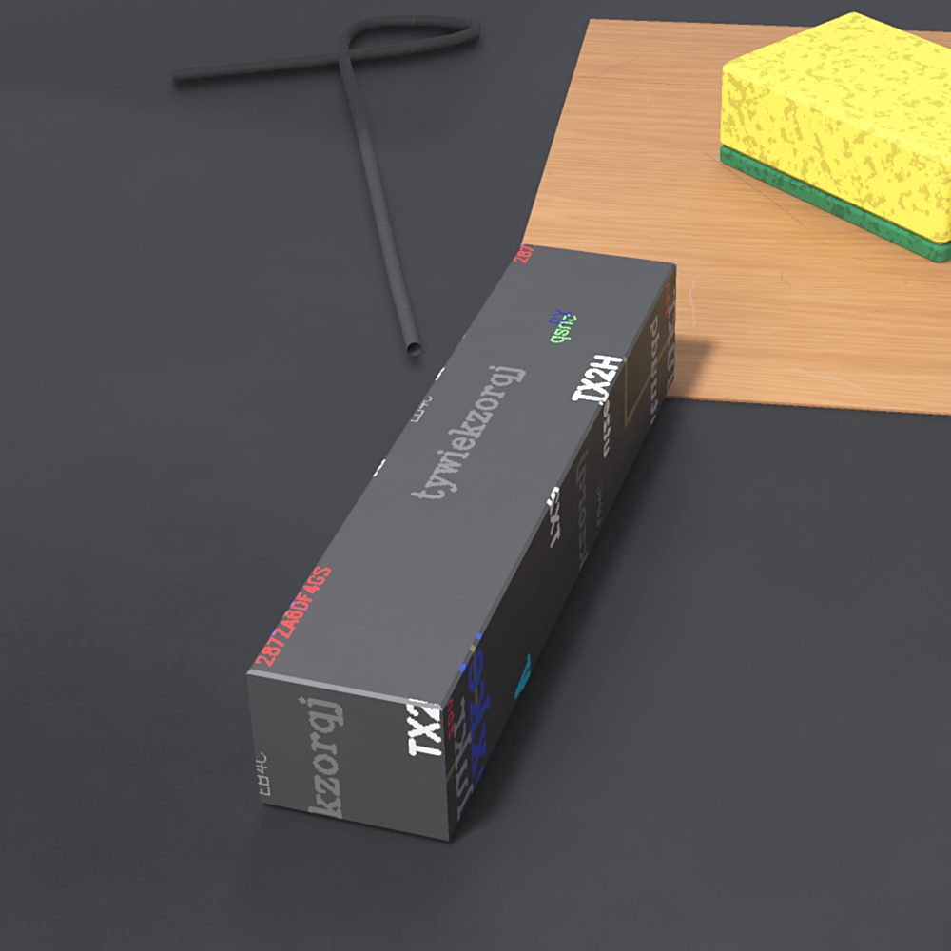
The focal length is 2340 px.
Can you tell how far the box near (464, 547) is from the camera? 21.2 inches
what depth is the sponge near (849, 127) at 28.6 inches
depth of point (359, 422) 25.8 inches
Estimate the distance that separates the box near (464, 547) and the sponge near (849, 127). 10.0 inches
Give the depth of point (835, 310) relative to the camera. 27.5 inches
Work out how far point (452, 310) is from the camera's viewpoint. 27.8 inches
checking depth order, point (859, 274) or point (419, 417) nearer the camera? Point (419, 417)
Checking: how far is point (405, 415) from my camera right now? 25.9 inches
